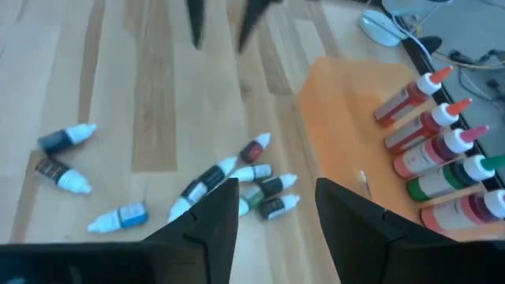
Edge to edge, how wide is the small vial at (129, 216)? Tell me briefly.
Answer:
Somewhere near 18 millimetres.
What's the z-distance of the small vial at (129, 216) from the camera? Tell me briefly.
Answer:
Its depth is about 226 millimetres.
